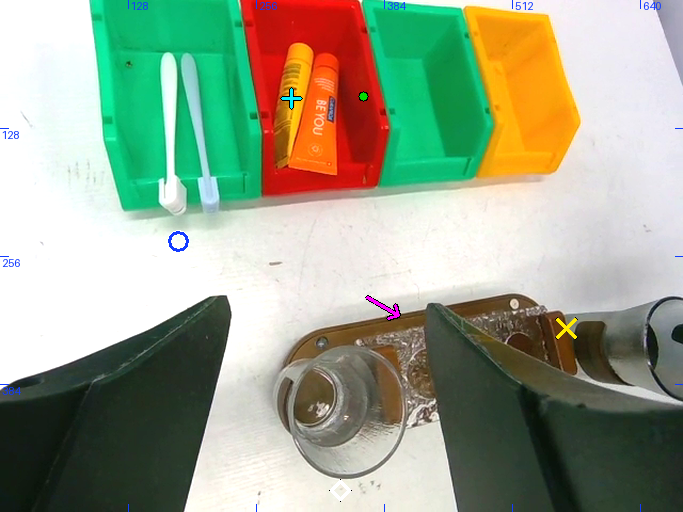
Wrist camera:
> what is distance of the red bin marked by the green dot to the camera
around 41.3 cm
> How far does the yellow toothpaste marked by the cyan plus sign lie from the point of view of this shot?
around 41.6 cm
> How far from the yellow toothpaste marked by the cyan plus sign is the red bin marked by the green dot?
around 7.1 cm
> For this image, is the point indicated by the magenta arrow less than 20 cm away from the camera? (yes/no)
no
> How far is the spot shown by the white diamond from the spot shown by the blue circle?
around 27.8 cm
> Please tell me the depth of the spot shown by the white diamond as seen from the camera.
around 39.1 cm
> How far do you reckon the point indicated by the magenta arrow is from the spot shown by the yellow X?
around 15.2 cm
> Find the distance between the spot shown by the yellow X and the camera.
around 37.4 cm
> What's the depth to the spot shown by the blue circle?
around 39.2 cm
